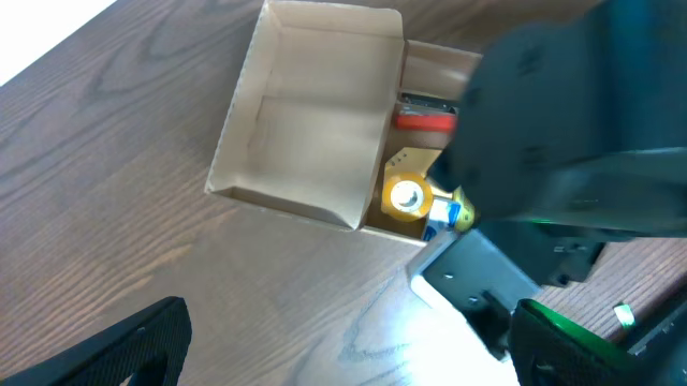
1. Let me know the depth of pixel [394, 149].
0.425 meters
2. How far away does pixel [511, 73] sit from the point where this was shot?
0.114 meters
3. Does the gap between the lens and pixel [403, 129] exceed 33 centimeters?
Yep
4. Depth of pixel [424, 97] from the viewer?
0.424 meters
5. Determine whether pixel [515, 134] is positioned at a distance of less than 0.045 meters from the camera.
Nope
